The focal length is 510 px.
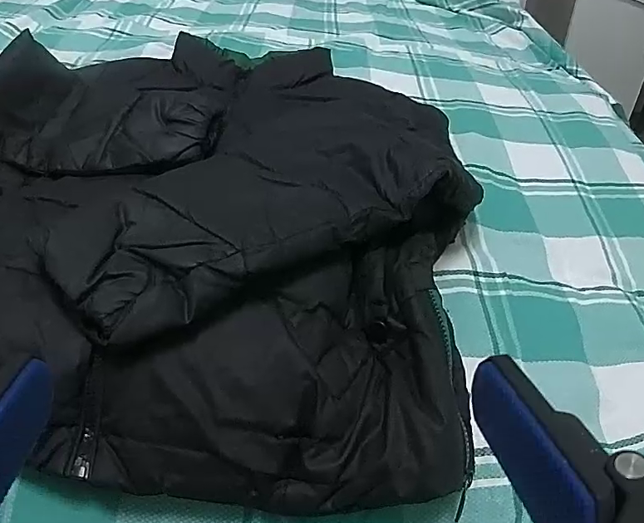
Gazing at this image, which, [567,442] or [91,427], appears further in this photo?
[91,427]

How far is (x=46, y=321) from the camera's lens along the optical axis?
0.914 feet

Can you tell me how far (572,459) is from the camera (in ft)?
0.255

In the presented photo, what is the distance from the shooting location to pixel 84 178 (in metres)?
0.431

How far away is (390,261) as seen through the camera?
1.175 feet

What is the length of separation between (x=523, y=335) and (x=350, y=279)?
0.170m

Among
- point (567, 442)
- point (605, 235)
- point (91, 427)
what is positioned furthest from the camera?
point (605, 235)

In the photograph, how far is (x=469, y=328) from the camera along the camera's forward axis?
0.409 meters

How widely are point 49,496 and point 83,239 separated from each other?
0.172 m

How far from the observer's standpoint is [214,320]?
0.292m

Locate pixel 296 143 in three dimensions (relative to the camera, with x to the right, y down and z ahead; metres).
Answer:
(-0.021, -0.100, 0.425)

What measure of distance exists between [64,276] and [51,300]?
3.2 centimetres

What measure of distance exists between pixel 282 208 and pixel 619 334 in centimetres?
33.0

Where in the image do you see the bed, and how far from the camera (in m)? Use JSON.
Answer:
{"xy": [602, 229], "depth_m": 0.521}

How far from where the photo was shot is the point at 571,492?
73 mm

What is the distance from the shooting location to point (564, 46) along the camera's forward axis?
1.543 m

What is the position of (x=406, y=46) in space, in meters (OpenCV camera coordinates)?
(0.159, -0.378, 0.845)
